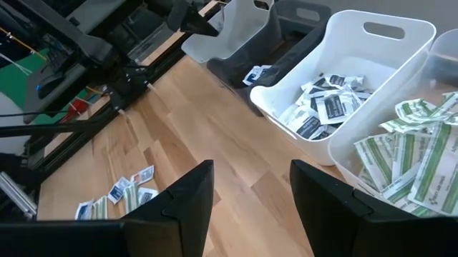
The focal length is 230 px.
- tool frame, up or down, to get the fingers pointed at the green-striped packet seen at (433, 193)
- Down.
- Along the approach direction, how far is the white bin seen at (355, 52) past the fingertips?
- 28.6 cm.
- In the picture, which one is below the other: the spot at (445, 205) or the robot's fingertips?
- The spot at (445, 205).
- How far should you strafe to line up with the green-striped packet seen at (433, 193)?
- 16.9 cm right.
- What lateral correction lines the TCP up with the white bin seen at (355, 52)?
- 18.1 cm right.
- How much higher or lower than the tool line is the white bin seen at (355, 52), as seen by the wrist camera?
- 4.0 cm up.
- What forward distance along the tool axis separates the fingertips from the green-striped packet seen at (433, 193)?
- 7.7 cm.
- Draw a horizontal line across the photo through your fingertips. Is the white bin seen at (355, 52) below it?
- No.
